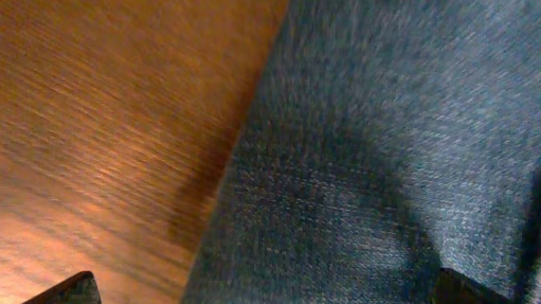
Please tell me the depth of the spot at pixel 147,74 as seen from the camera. Its depth is about 0.118 meters.
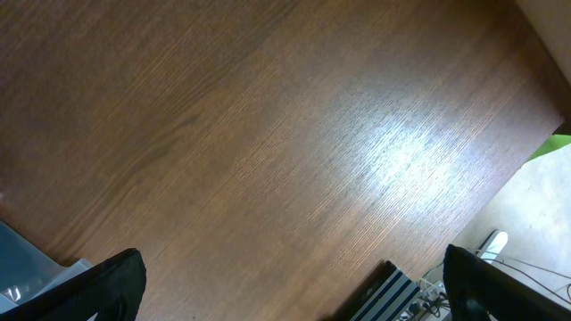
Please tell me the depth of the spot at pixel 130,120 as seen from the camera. Its depth is about 0.315 meters.
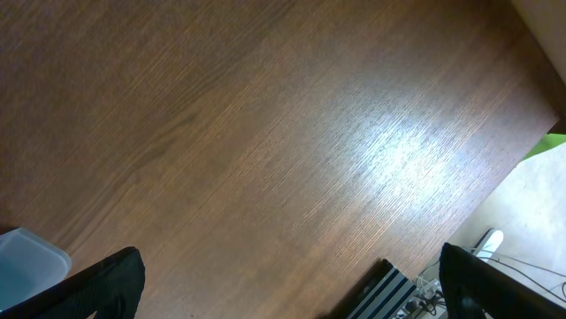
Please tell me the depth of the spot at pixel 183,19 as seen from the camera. Its depth is about 0.307 meters.
